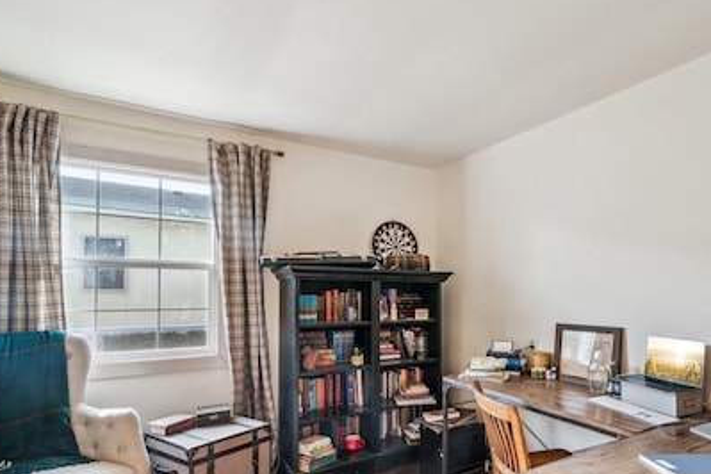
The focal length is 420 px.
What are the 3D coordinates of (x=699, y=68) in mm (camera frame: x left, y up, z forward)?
(-1640, 801, 1842)

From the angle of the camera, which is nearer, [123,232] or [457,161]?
[123,232]

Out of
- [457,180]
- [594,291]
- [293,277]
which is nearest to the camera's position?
[594,291]

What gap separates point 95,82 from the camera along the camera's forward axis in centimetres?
262

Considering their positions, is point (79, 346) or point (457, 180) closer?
point (79, 346)

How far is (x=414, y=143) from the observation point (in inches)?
126

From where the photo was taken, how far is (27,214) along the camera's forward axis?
2.61 m

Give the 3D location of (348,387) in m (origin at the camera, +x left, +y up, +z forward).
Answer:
(0.03, -1.10, 3.00)

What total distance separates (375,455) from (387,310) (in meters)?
1.03

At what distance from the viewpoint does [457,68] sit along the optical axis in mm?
2125

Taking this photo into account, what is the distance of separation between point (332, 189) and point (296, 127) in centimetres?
58

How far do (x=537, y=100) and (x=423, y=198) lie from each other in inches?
59.3

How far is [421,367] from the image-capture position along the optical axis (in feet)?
10.6

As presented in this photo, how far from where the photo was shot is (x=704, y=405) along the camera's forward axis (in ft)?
5.38

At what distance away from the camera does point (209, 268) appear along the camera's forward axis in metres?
3.07

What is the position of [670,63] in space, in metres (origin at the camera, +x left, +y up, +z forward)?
(-1.54, 0.84, 1.91)

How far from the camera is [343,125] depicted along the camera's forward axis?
2926mm

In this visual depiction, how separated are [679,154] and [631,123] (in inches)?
13.3

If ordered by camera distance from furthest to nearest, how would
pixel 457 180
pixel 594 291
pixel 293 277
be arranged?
pixel 457 180 → pixel 293 277 → pixel 594 291

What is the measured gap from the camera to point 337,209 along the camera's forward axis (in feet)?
11.3

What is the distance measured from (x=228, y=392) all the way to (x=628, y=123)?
9.82 feet

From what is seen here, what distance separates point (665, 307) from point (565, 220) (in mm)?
808
